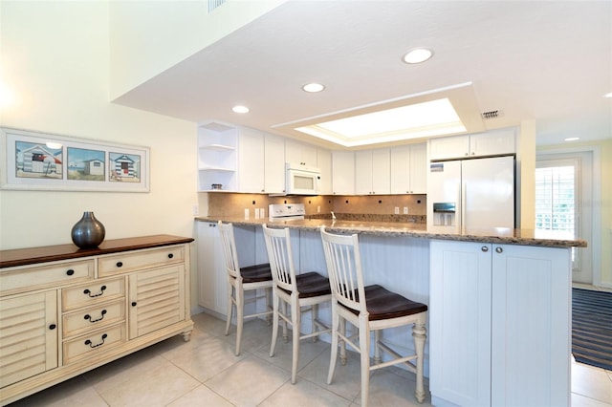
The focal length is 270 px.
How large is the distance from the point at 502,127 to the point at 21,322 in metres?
4.67

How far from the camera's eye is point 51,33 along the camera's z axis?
7.13 ft

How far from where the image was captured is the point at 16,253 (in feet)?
6.01

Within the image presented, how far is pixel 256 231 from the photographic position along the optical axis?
2.98 meters

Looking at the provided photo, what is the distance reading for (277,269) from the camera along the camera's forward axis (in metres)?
2.11

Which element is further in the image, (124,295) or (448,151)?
(448,151)

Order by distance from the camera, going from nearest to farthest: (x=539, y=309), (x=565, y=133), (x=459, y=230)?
(x=539, y=309) → (x=459, y=230) → (x=565, y=133)

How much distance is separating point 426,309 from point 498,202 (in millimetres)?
2314

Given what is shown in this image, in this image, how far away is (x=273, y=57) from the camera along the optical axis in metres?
1.70

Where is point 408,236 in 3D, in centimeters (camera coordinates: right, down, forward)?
(61, 20, 162)

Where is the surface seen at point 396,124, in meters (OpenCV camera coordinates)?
(1.26, -1.10, 3.81)

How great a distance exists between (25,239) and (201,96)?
171cm

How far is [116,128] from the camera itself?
8.30ft

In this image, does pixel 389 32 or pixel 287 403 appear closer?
pixel 389 32

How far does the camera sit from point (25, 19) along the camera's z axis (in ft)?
6.73

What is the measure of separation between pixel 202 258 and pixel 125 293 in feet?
3.43

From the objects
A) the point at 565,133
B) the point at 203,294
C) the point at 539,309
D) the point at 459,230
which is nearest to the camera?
the point at 539,309

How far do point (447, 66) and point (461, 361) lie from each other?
1.81 metres

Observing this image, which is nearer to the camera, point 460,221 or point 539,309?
point 539,309

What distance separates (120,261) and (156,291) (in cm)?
40

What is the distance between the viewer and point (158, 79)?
2.04 m

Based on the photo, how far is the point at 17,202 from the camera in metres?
2.02

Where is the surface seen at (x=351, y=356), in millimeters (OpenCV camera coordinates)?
(371, 1253, 2236)
